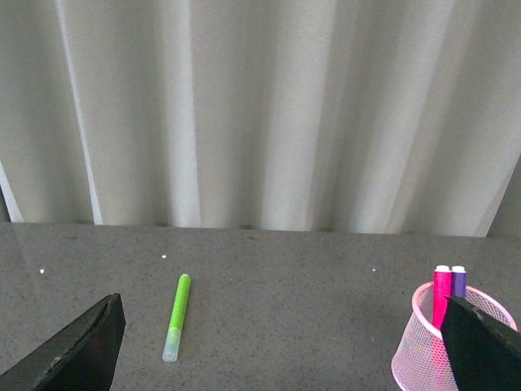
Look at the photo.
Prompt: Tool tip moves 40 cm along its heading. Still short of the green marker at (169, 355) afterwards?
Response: nope

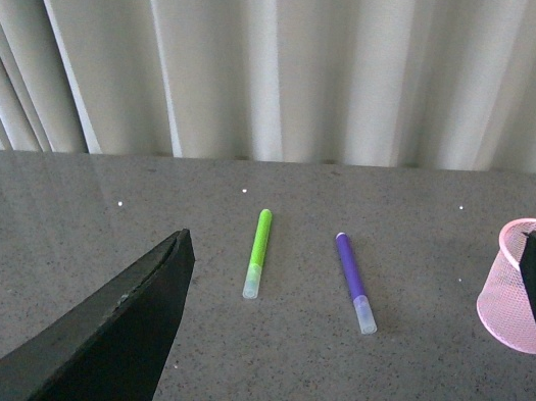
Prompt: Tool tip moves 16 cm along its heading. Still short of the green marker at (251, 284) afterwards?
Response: yep

